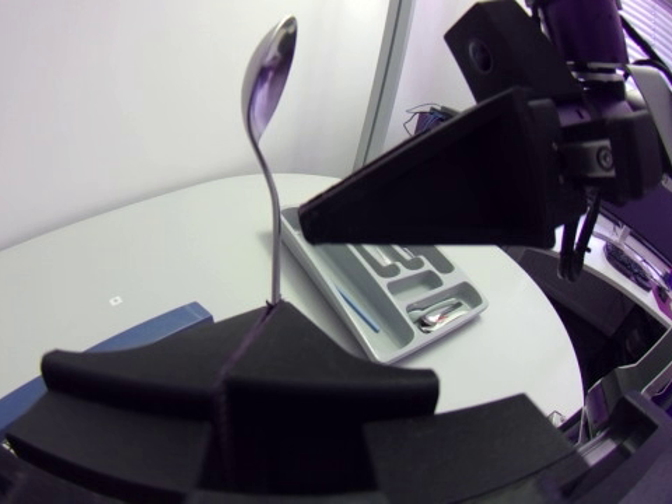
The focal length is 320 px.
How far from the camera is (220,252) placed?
539 millimetres

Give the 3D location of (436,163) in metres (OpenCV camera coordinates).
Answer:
(0.032, -0.027, 0.092)

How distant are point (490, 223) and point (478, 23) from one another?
0.302ft

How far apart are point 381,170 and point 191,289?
437 mm

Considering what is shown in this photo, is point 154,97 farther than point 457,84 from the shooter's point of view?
No

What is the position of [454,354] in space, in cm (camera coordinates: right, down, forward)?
(19.4, 16.6, 47.0)

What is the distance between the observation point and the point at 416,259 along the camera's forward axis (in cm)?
59.3

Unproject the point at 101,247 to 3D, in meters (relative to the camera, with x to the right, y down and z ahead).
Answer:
(-0.420, -0.002, 0.460)

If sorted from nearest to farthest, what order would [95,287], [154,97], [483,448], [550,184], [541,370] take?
[483,448] → [550,184] → [95,287] → [541,370] → [154,97]

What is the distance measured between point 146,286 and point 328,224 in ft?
1.43

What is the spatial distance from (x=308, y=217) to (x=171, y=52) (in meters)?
0.65

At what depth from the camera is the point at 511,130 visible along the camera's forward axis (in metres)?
0.08

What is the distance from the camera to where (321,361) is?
54 mm

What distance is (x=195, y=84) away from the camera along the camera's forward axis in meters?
0.59

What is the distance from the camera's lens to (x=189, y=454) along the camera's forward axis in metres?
0.03

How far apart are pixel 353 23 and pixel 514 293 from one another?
97.0 centimetres

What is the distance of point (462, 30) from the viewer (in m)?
0.12

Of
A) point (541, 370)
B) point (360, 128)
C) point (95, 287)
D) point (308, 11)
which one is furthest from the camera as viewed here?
point (360, 128)

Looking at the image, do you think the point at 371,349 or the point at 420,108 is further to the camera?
the point at 420,108

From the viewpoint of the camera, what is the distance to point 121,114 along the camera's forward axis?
0.48m

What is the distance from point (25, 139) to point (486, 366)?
89.3 centimetres

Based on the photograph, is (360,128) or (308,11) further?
(360,128)

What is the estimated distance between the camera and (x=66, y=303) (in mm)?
344
